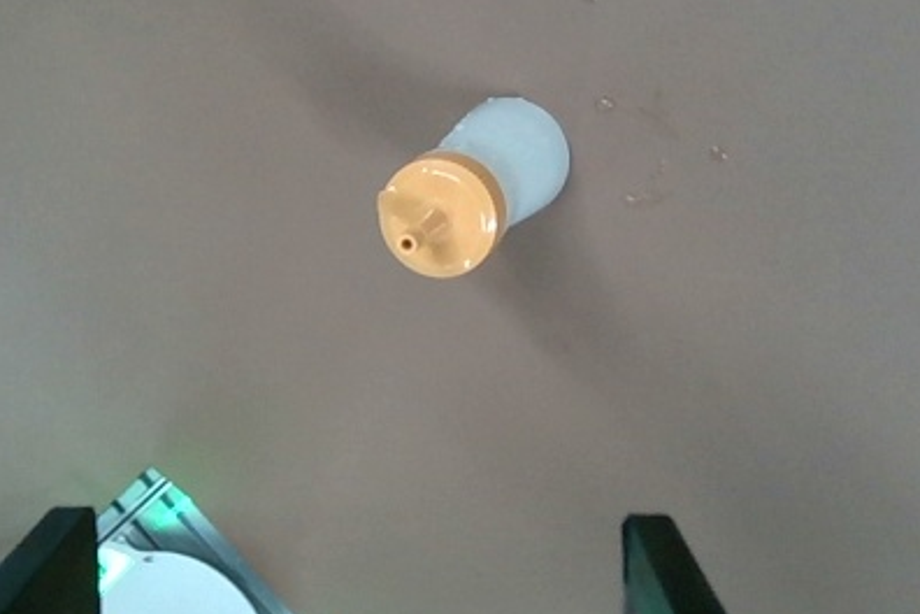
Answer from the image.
How would the gripper need to translate, in its own coordinates, for its tips to touch the bottle located at (498, 166), in centimeters? Digits only. Positive means right and down and forward.
[+4.6, -4.7, +26.2]
